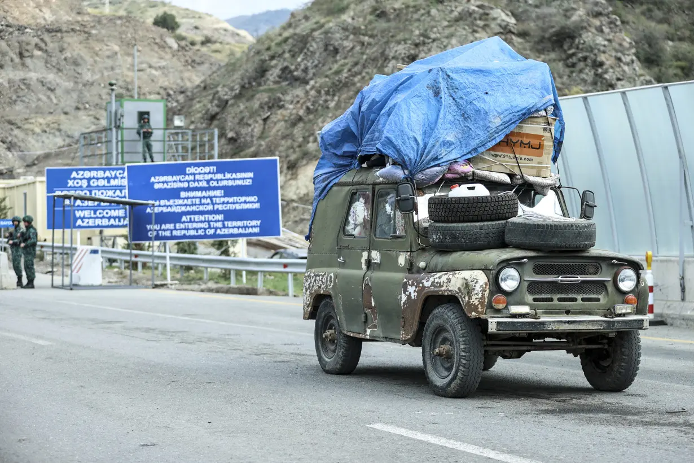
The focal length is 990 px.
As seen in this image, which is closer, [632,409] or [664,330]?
[632,409]

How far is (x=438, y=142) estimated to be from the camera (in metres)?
9.20

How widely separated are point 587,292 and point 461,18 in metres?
46.5

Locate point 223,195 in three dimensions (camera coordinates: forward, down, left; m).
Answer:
(30.02, -1.10, 3.75)

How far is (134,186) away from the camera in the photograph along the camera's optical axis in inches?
1180

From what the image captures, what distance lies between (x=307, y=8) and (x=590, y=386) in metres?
59.9

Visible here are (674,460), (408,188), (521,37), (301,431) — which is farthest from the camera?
(521,37)

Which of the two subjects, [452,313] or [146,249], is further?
[146,249]

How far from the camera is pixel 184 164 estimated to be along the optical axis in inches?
1185

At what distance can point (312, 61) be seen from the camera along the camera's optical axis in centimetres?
5850

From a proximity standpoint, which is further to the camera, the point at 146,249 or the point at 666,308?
the point at 146,249

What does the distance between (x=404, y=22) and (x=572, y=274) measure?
157 feet

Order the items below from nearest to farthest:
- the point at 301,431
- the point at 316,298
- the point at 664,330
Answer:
1. the point at 301,431
2. the point at 316,298
3. the point at 664,330

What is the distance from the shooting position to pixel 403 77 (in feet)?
32.9

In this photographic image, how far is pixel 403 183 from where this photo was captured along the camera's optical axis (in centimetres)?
874

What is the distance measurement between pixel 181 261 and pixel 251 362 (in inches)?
694

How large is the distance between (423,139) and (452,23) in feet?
147

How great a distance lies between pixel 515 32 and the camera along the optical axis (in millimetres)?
52250

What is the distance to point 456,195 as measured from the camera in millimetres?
8820

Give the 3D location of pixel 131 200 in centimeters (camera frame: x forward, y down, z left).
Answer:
(2870, -91, 625)

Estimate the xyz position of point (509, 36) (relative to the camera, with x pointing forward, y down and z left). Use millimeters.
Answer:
(51875, -10210, -8525)

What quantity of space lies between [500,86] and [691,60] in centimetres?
4321

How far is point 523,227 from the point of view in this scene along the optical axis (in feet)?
26.8
